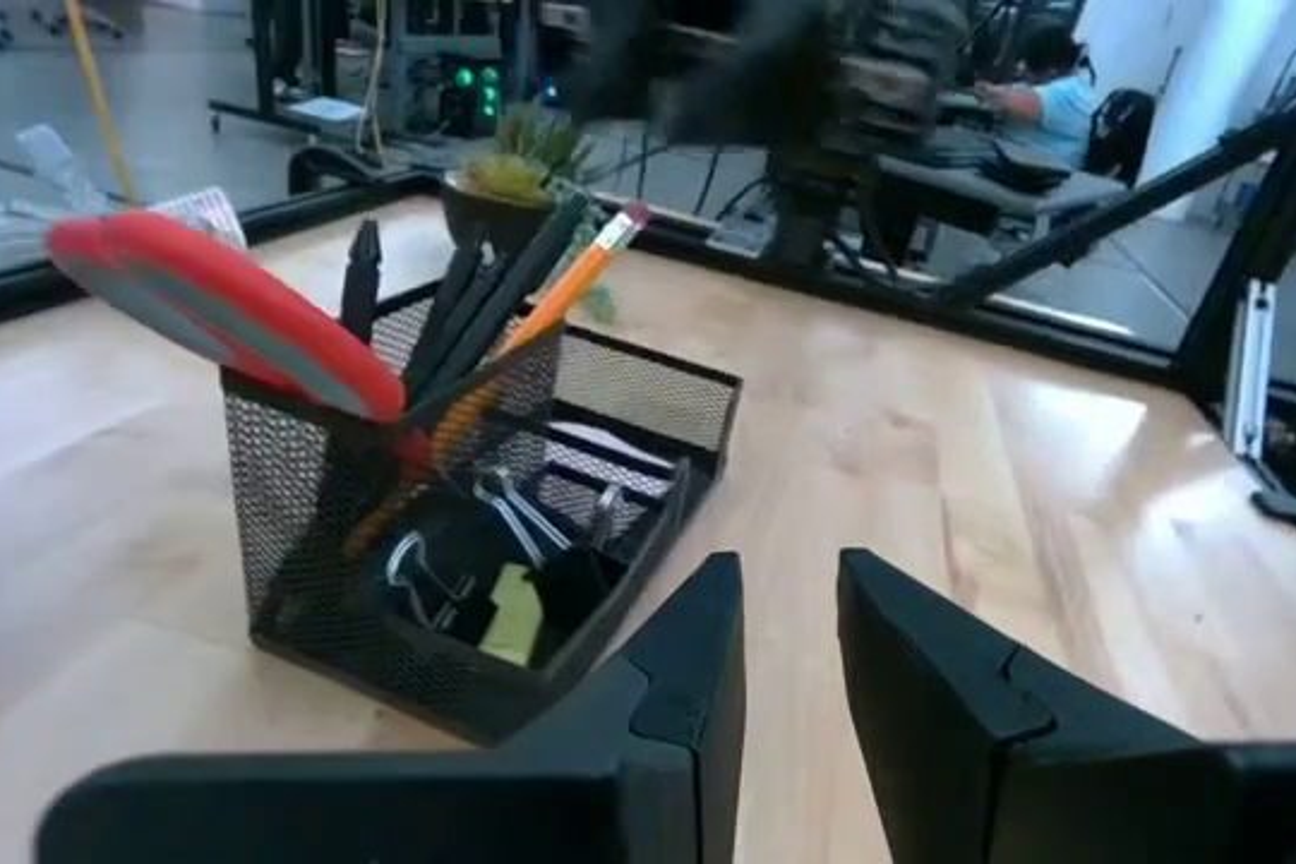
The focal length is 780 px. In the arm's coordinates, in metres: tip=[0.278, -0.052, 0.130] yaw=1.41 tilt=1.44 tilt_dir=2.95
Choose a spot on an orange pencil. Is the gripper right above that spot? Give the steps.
Orange pencil: pixel (579, 277)
Where the gripper would land: below the image
Error right in the image: about -0.053 m
Error up in the image: about 0.170 m
Image right, in the arm's axes = (cos(yaw), sin(yaw)) = (cos(1.41), sin(1.41)) = (0.160, 0.987)
Image up, in the arm's axes = (-sin(yaw), cos(yaw)) = (-0.987, 0.160)
Move = error right * image right + error up * image up = -0.053 * (0.160, 0.987) + 0.170 * (-0.987, 0.160) = (-0.176, -0.025) m
Goal = tip + move = (0.278, -0.052) + (-0.176, -0.025) = (0.102, -0.077) m
Length of the move = sqrt((-0.176)^2 + (-0.025)^2) = 0.178 m
Lined up (within 0.02 m)? 0.178 >= 0.02, so no
